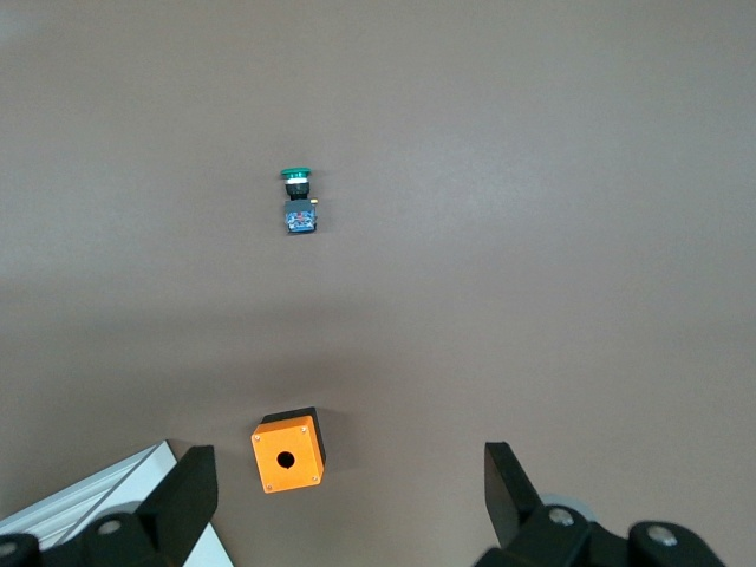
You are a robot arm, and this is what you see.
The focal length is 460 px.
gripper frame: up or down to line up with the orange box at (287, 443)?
Down
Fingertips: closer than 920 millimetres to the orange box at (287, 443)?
Yep
